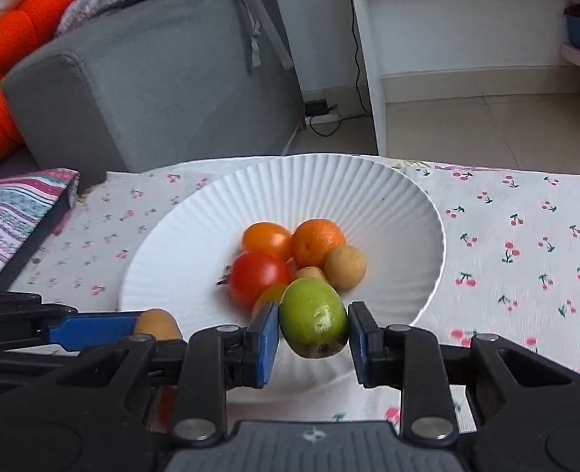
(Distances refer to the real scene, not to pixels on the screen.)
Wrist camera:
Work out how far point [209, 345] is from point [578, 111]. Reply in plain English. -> ~128.5 cm
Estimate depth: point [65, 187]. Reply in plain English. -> Approximately 44.6 cm.
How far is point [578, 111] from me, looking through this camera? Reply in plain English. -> Somewhere near 93.6 cm.
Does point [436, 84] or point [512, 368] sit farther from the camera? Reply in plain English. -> Point [436, 84].
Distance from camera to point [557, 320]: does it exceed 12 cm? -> yes
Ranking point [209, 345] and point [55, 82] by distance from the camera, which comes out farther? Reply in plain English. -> I'd go with point [55, 82].
